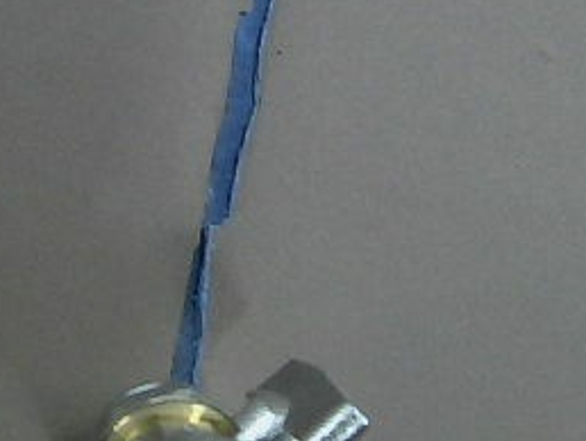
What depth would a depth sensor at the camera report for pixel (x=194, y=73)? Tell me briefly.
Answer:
From the viewpoint of this photo, pixel (x=194, y=73) is 0.277 m away.
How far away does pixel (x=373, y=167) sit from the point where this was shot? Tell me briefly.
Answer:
The distance between the lens and pixel (x=373, y=167) is 0.288 m.
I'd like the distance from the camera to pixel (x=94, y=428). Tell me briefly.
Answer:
Looking through the camera, pixel (x=94, y=428) is about 0.271 m away.
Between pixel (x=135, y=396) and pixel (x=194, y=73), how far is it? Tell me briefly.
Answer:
A straight line from pixel (x=194, y=73) to pixel (x=135, y=396) would be 0.085 m long.
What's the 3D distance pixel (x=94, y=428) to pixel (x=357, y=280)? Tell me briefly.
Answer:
A string stretched from pixel (x=94, y=428) to pixel (x=357, y=280) would measure 0.079 m.
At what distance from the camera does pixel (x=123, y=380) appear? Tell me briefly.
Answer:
In camera coordinates, pixel (x=123, y=380) has a depth of 0.273 m.
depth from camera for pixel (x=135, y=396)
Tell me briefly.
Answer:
The camera is separated from pixel (x=135, y=396) by 0.271 m.
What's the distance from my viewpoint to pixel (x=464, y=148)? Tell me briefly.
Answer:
From the lens, pixel (x=464, y=148) is about 0.293 m away.
